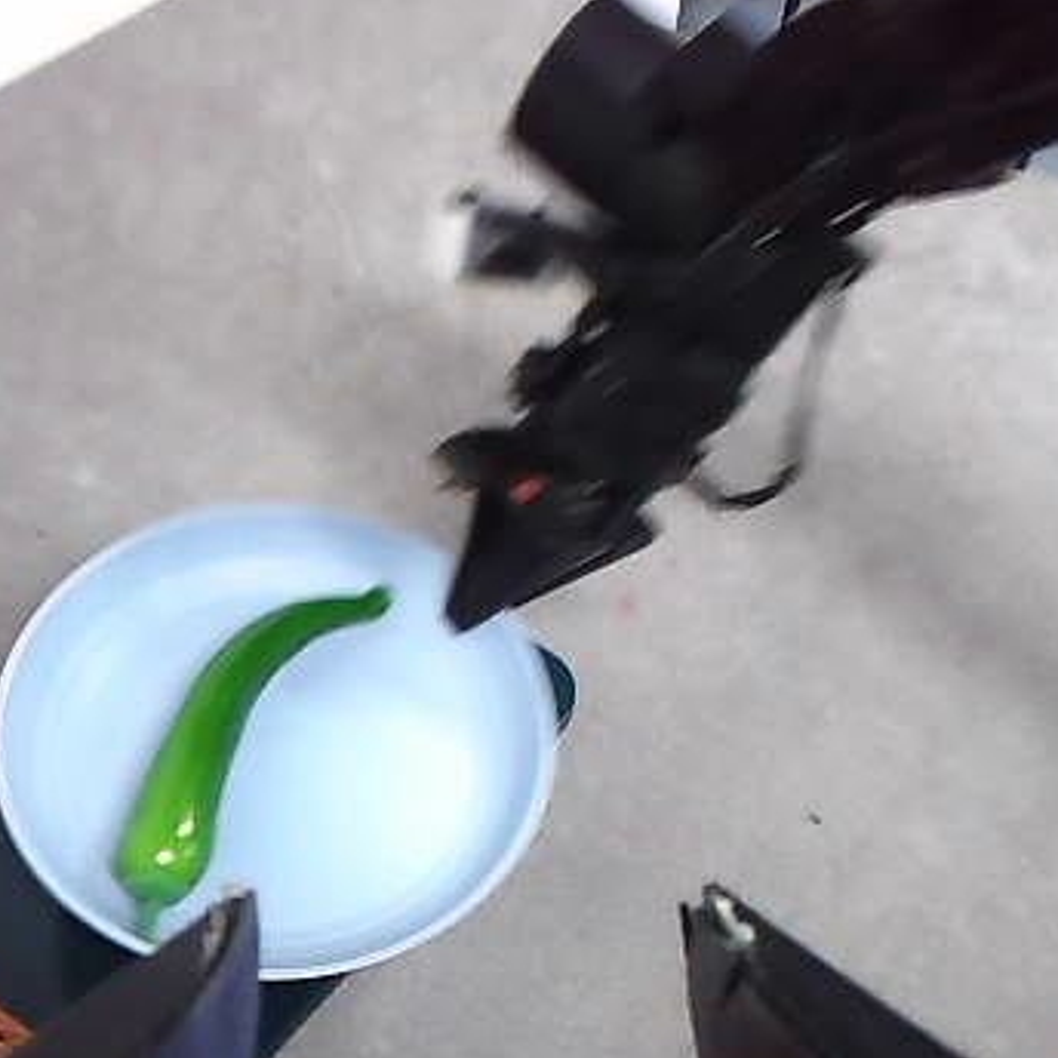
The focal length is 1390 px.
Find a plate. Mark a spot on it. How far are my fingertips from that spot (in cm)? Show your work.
Where the fingertips would meet: at (478, 936), depth ~ 13.3 cm
Plate: at (389, 776), depth ~ 55.5 cm
Ahead = object depth - fingertip depth = 55.5 - 13.3 = 42.2 cm
Right of the fingertips ~ -3.6 cm
Down from the fingertips ~ 2.2 cm
Total distance = sqrt(ahead**2 + right**2 + down**2) = sqrt(42.2**2 + (-3.6)**2 + 2.2**2) = 42.4 cm
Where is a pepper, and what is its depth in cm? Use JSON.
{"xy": [170, 822], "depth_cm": 49.9}
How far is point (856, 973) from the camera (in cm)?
54.4
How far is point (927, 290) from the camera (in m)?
0.815
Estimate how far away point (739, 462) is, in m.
0.717
